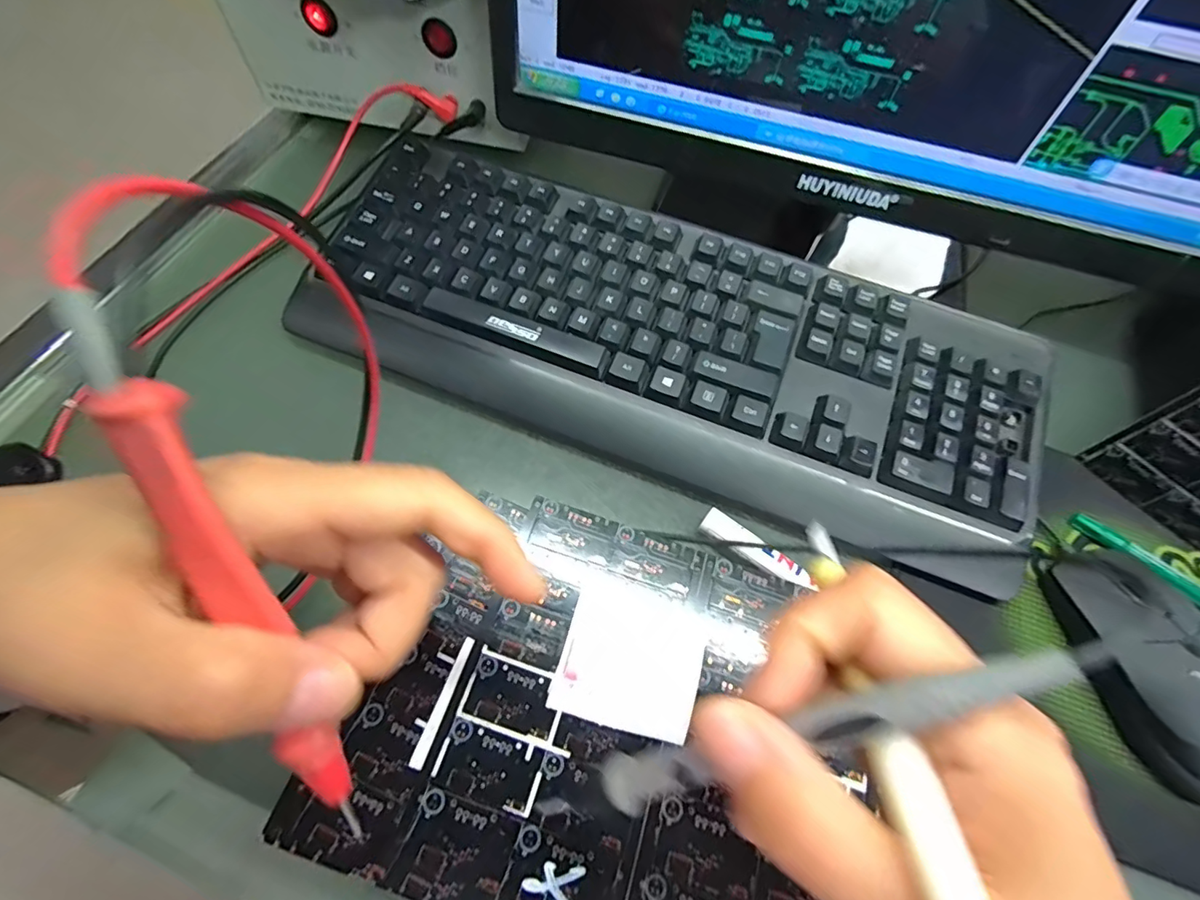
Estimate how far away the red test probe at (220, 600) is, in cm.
12.0
